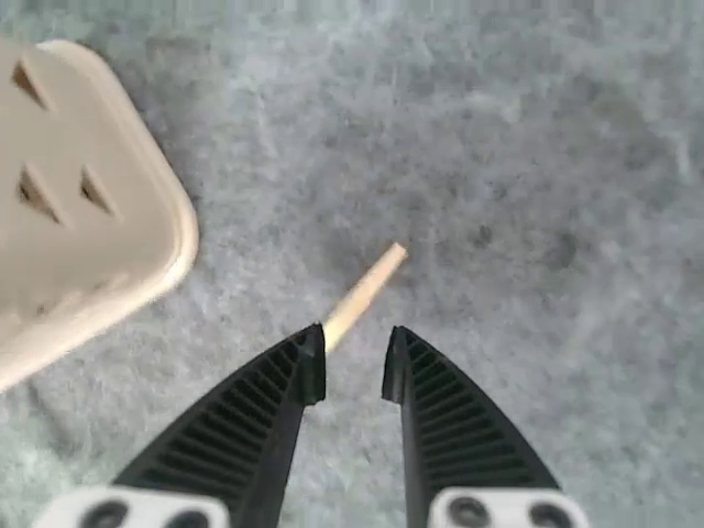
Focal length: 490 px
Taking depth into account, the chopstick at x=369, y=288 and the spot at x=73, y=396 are 10.2cm apart.
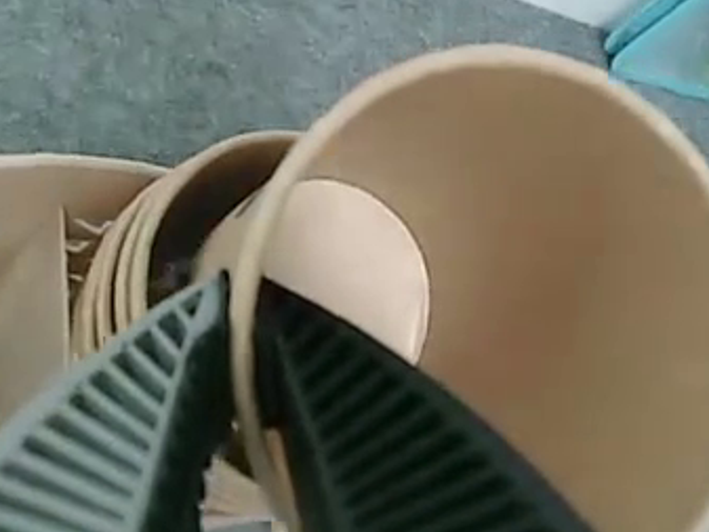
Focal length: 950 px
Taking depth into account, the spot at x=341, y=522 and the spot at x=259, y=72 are 39.3cm apart.
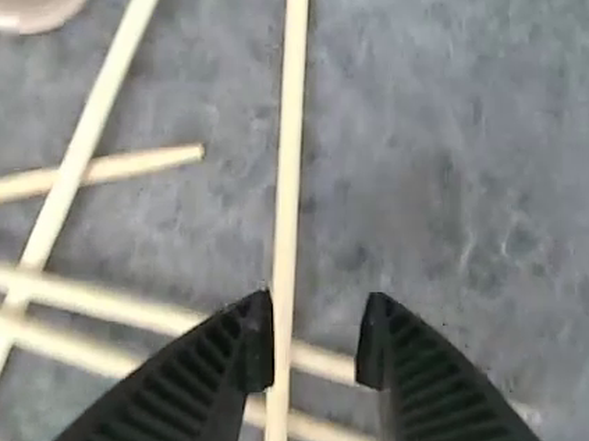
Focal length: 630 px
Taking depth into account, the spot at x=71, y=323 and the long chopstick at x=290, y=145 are 7.6cm apart.
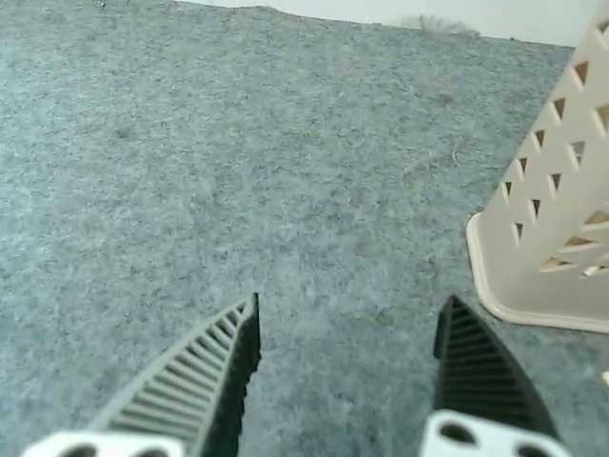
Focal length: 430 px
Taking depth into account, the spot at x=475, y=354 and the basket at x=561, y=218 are 8.9cm apart.
